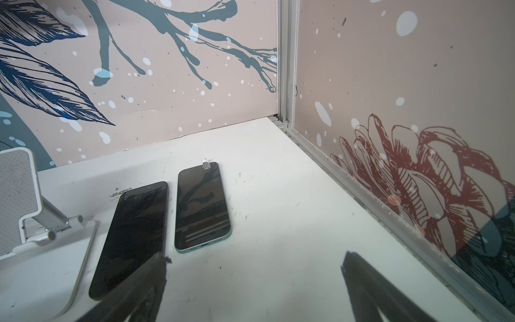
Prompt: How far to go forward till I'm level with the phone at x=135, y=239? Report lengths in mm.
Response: Around 100 millimetres

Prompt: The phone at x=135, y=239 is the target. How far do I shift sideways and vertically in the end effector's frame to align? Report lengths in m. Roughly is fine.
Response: 0.15 metres to the left, then 0.10 metres down

